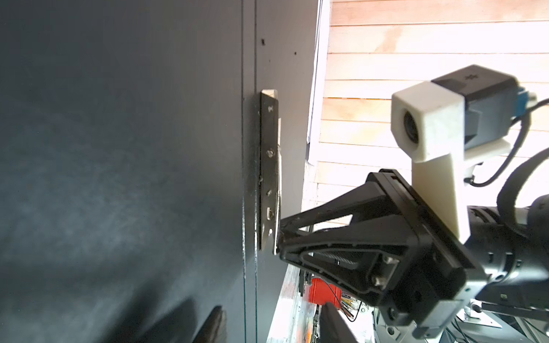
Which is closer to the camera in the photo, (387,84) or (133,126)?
(133,126)

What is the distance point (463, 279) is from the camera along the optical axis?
0.428 feet

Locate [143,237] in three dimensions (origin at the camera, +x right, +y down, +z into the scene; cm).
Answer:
(-3.3, 1.6, 6.2)

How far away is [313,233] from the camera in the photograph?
16.2 centimetres

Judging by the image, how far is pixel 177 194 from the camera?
0.244ft

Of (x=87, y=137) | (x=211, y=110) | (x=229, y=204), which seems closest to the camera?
(x=87, y=137)

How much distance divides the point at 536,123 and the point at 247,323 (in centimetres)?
93.1

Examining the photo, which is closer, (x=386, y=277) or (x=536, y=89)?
(x=386, y=277)

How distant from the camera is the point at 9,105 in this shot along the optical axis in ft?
0.11

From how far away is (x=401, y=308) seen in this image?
0.16m

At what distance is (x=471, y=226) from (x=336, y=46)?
0.69 metres

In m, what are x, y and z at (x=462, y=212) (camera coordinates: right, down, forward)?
(0.106, 0.022, 0.141)

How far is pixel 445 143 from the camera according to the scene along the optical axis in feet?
0.40

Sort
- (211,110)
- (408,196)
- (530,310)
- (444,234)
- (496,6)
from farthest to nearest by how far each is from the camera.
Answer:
(496,6) → (530,310) → (408,196) → (444,234) → (211,110)

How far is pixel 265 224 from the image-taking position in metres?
0.16

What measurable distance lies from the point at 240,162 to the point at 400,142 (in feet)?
0.31

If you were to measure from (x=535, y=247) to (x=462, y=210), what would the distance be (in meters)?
0.07

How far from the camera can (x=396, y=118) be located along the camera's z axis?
14.4 centimetres

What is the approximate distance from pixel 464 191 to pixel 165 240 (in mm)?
149

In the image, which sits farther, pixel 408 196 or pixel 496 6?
pixel 496 6

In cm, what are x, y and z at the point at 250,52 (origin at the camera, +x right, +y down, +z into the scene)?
(-1.2, -5.4, 12.1)

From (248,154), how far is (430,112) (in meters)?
0.09

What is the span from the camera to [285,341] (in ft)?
1.25
